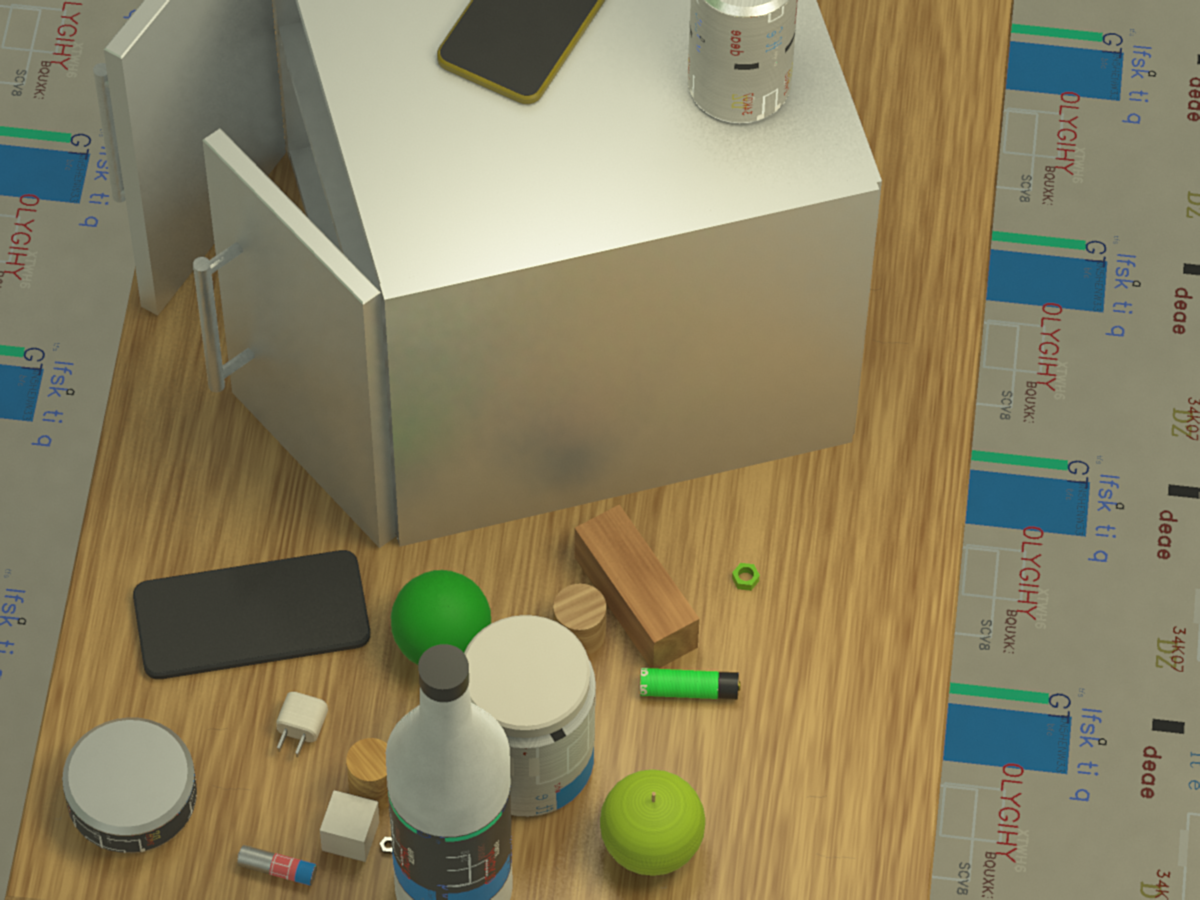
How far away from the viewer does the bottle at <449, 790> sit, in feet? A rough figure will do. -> approximately 9 ft
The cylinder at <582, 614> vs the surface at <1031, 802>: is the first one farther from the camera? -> no
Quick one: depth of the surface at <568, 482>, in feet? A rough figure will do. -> approximately 10 ft
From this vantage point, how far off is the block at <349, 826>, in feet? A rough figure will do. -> approximately 10 ft
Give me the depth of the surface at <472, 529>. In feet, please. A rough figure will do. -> approximately 10 ft
